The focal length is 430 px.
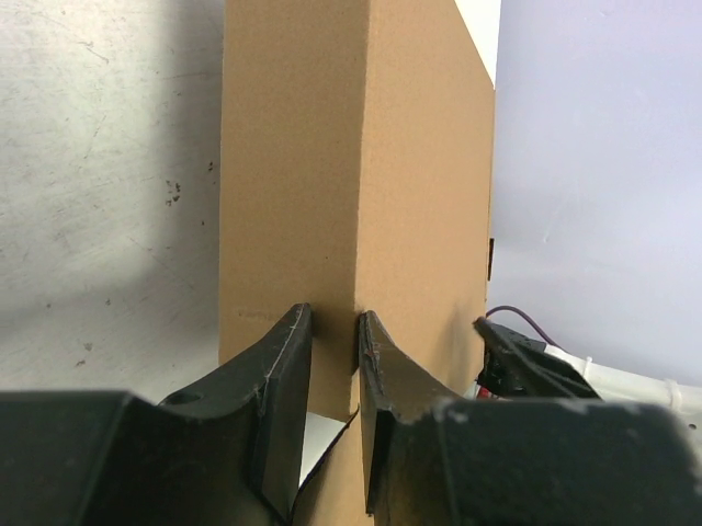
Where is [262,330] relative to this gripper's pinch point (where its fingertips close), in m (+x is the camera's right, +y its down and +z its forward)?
(-0.026, 0.006, 0.008)

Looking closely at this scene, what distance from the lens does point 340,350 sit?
14.6 cm

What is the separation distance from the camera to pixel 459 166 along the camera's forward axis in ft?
0.920

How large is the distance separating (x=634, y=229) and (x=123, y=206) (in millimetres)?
786

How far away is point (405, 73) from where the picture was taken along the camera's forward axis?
174 millimetres

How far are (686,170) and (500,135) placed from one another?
0.282 m

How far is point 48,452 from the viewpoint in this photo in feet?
0.100

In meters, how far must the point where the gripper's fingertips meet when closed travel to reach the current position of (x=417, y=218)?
0.078

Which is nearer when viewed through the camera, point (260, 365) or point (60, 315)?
point (260, 365)

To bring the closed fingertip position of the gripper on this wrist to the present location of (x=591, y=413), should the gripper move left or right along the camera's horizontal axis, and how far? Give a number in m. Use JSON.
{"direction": "right", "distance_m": 0.023}

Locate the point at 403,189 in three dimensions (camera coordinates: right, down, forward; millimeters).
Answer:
(23, -33, 182)

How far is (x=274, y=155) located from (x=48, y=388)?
12.5 centimetres

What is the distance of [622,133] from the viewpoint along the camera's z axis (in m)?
0.671

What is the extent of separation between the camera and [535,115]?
0.718 meters

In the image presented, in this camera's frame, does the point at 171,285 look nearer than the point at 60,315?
No

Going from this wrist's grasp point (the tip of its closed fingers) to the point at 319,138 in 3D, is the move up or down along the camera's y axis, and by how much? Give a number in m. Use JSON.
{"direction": "up", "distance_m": 0.060}

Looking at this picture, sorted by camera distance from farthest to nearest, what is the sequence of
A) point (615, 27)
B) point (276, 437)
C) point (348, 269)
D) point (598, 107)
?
point (598, 107) > point (615, 27) > point (348, 269) > point (276, 437)

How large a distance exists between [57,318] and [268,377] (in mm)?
124

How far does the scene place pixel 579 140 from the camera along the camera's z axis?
2.307ft

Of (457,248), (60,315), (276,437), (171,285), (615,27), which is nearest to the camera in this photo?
(276,437)

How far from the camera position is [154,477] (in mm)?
37

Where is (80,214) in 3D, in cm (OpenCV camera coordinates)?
(-10.3, -2.1, 16.3)

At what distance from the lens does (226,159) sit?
0.158m

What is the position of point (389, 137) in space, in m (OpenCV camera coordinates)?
(0.016, -0.049, 0.163)

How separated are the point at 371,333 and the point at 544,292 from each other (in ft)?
2.670

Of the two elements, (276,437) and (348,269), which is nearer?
(276,437)

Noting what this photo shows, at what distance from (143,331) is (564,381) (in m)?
0.241
